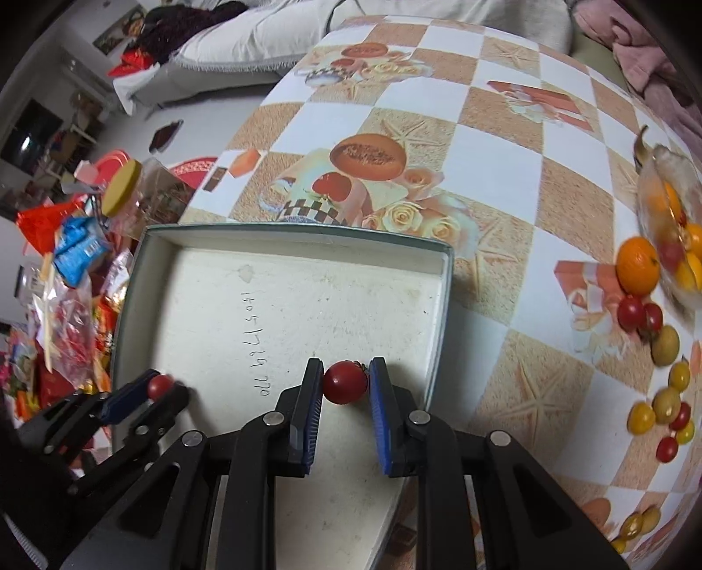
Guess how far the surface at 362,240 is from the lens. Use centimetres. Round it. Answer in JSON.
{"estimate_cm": 12}

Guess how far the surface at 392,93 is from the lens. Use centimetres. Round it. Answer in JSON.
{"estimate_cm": 17}

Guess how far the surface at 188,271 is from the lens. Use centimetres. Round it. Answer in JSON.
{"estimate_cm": 18}

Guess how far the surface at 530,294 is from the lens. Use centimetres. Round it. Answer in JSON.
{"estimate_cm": 12}

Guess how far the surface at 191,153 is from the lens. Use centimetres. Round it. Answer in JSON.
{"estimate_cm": 111}

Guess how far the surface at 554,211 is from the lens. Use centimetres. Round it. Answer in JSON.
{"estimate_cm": 12}

